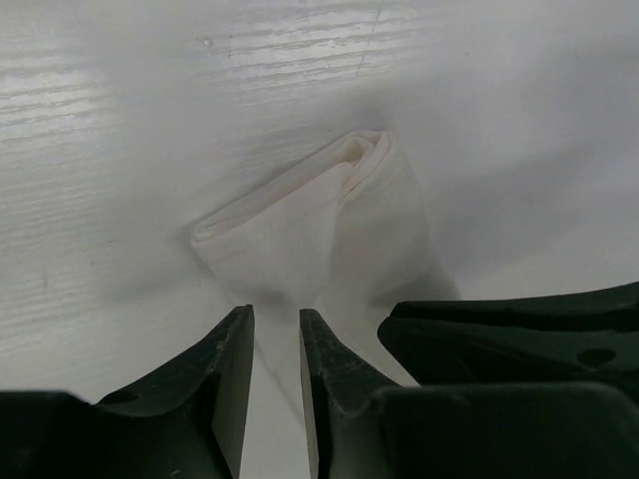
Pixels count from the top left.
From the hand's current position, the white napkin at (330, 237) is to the right.
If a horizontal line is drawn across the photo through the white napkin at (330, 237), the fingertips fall below it.
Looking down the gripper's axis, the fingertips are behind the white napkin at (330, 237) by 44 mm.
